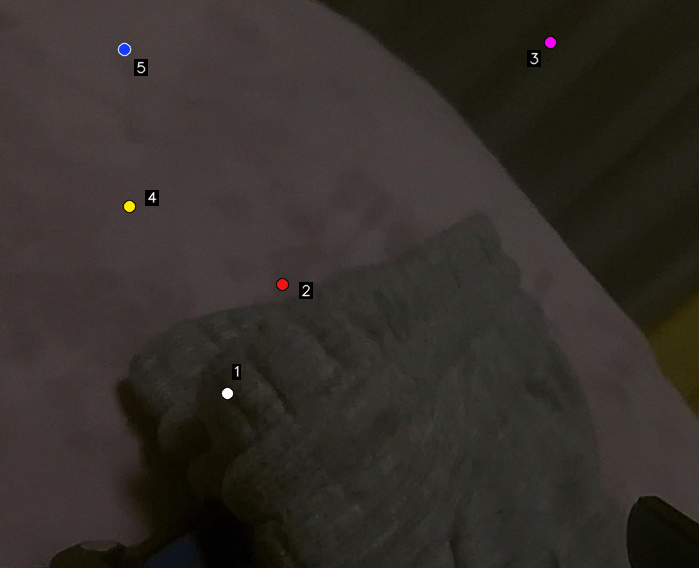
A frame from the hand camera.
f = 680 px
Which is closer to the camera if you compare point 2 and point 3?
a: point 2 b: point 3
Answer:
a
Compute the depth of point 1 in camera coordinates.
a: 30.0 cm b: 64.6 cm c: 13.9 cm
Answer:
c
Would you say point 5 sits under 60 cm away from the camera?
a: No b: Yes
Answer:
b
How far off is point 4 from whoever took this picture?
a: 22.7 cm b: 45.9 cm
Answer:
a
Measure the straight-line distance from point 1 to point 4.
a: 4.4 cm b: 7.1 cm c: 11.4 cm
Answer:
c
